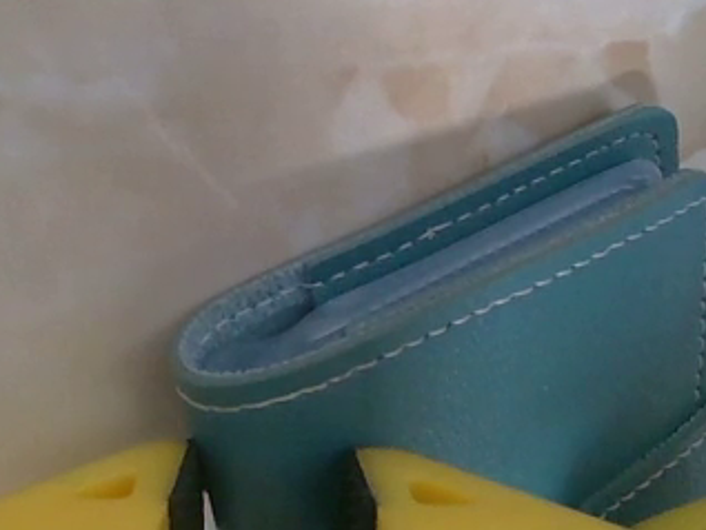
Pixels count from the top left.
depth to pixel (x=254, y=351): 9cm
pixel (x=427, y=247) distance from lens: 11cm
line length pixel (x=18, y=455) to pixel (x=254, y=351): 3cm
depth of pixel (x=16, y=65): 8cm
